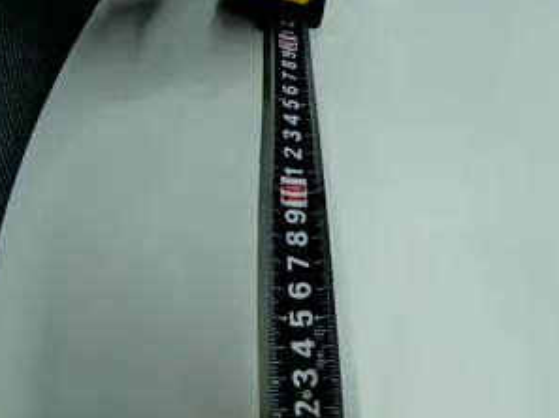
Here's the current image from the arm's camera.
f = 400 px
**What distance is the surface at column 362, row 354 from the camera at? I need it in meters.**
0.130 m, roughly.

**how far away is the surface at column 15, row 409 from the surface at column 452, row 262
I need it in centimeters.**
I'd say 19.5 cm.

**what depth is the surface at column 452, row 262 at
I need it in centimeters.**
Roughly 14.2 cm.

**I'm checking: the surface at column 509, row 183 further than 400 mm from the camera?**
No.

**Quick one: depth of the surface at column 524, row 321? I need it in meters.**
Roughly 0.127 m from the viewpoint.

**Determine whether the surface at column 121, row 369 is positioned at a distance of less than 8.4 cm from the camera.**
No.

